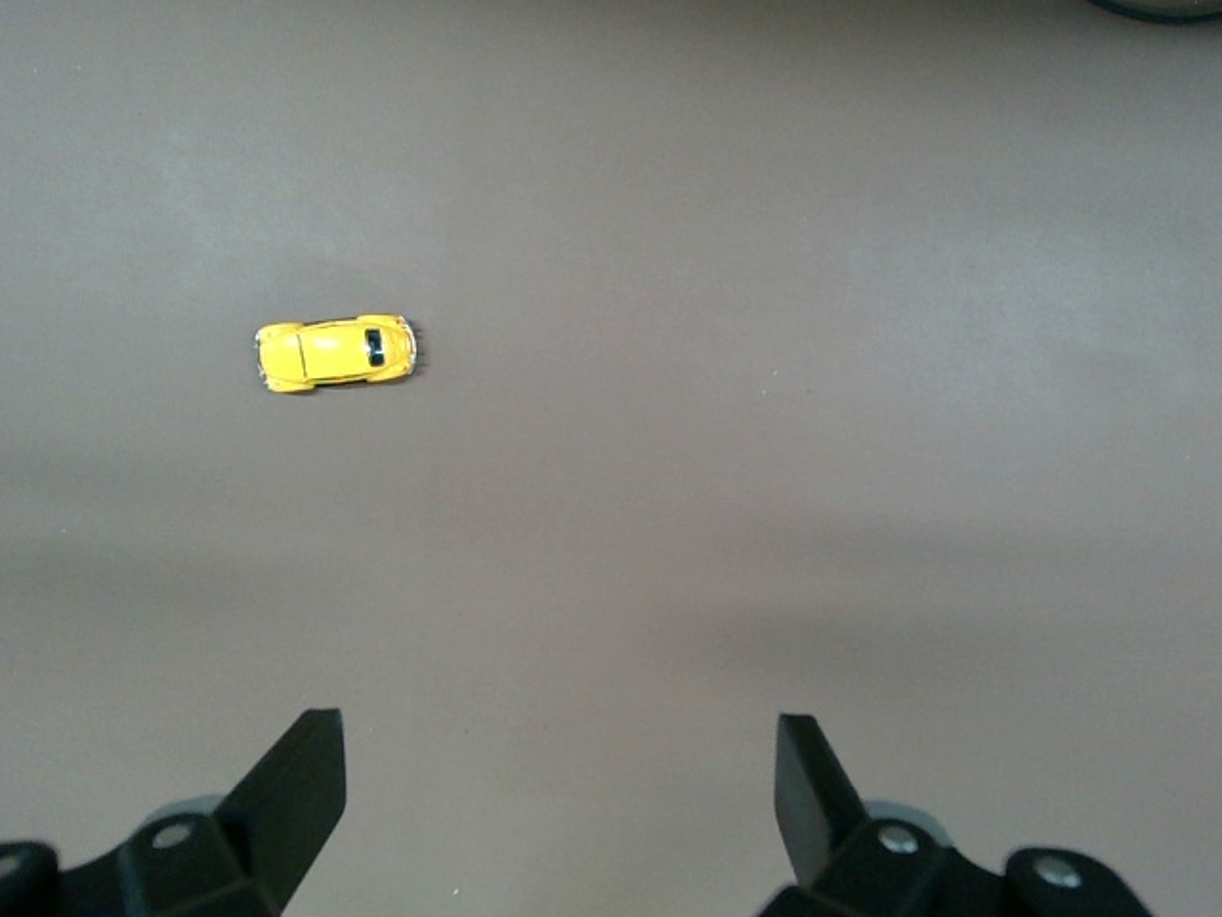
**From this vantage point, how far off is the car in cm?**
~49.4 centimetres

**How much jaw opening does the car require in cm?**
~4.2 centimetres

**How long is the car please in cm?**
~10.6 centimetres

